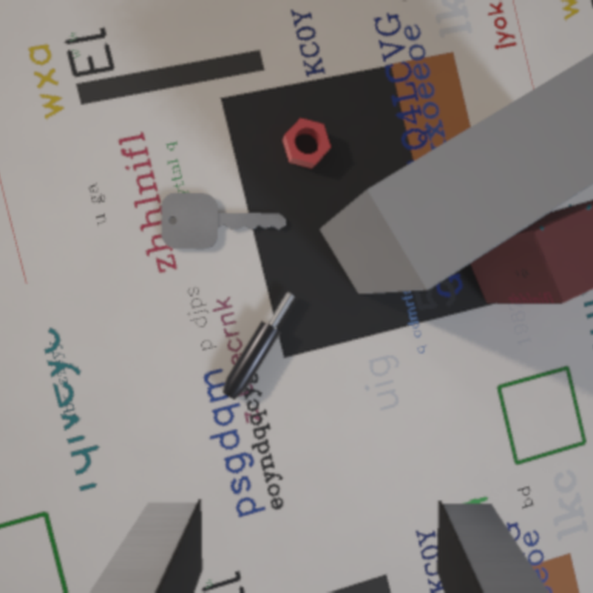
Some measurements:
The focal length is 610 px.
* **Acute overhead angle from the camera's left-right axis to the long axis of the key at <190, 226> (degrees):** 0
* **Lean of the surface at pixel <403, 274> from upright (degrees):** 0
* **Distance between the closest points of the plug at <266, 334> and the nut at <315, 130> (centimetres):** 6.2
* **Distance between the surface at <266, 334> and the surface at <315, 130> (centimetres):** 9.9
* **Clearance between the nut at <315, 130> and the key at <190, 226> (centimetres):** 2.6
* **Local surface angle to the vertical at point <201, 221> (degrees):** 90
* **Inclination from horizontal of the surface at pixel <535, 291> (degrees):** 90
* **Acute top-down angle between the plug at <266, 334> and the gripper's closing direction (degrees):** 59
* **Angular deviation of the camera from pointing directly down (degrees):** 6
